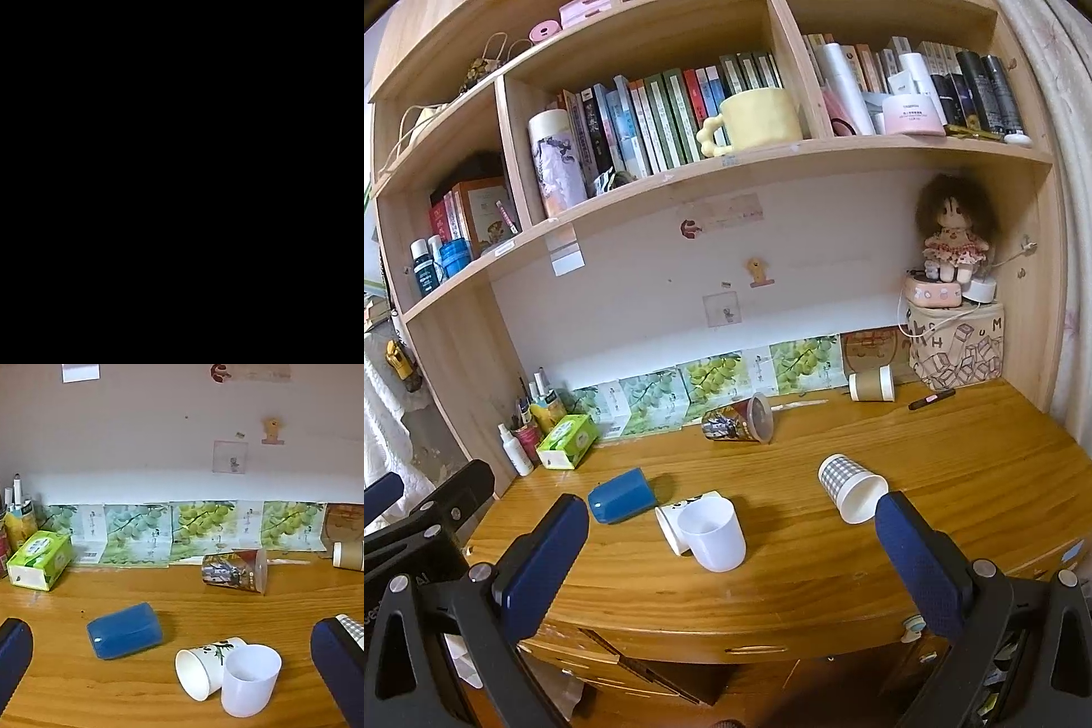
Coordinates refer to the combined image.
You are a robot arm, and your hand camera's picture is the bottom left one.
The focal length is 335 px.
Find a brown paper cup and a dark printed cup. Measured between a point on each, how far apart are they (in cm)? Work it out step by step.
Brown paper cup: pixel (353, 555), depth ≈ 60.8 cm
Dark printed cup: pixel (236, 571), depth ≈ 57.0 cm
Gap in the image plane ≈ 26.3 cm
Depth gap = 60.8 - 57.0 = 3.8 cm
Distance = √(gap in the image plane² + depth gap²) = √(26.3² + 3.8²) = 26.6 cm
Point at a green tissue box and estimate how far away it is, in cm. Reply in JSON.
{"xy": [40, 560], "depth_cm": 60.0}
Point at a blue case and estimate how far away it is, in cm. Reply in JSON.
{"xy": [125, 631], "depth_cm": 45.2}
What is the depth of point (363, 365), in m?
0.566
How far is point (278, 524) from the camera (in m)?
0.740
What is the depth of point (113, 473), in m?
0.715
